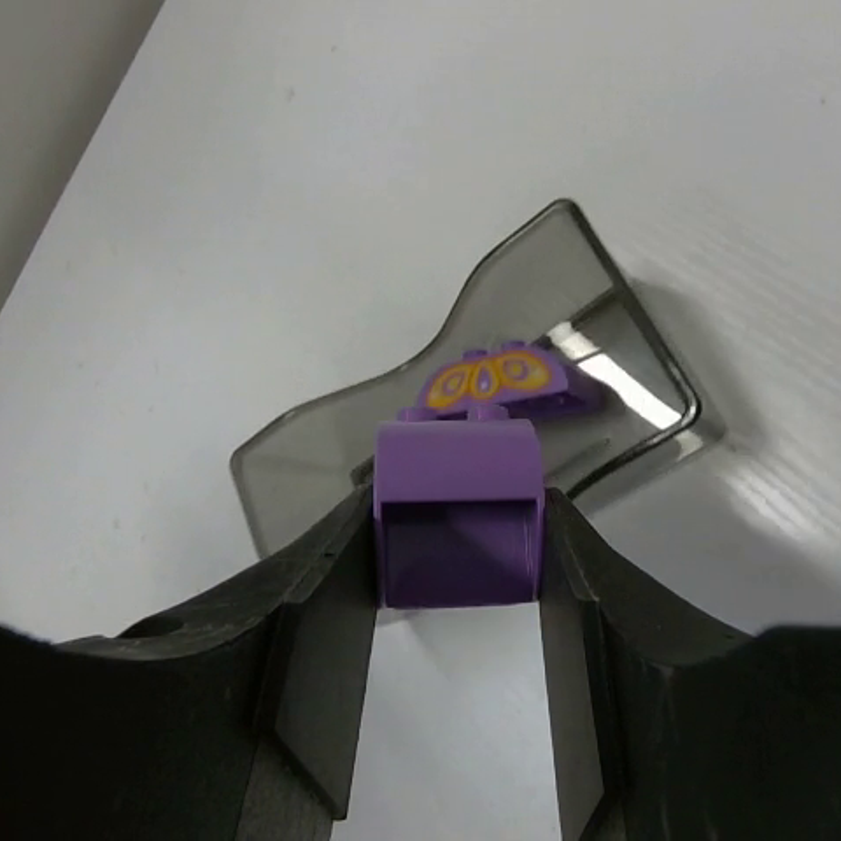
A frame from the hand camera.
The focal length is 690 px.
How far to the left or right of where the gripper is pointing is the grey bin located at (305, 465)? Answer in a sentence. The lateral offset of the grey bin located at (305, 465) from the gripper fingertips is 6.8 centimeters left.
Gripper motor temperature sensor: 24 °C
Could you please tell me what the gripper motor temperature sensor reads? The gripper motor temperature sensor reads 24 °C.
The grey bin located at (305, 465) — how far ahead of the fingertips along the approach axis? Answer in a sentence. The approach depth from the fingertips to the grey bin located at (305, 465) is about 8.2 centimeters.
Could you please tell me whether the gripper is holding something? Yes, the gripper is holding an object between its fingers.
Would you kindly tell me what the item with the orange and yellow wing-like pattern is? It is a purple toy building brick with a butterfly-like design printed on it.
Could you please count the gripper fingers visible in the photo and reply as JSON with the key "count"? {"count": 2}
